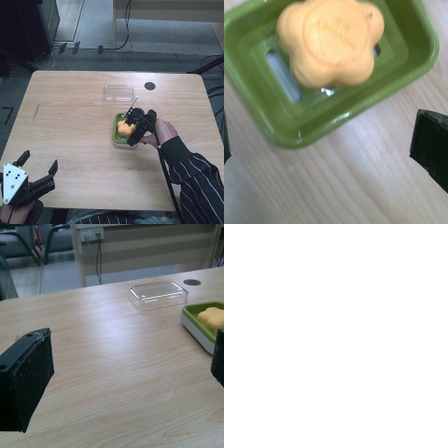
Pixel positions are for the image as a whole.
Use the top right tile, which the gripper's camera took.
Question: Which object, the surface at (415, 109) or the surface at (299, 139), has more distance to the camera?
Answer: The surface at (415, 109)

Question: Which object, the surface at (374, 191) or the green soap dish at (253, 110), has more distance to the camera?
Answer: The surface at (374, 191)

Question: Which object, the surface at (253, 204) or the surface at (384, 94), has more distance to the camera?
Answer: The surface at (253, 204)

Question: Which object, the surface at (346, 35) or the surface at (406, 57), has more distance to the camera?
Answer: The surface at (406, 57)

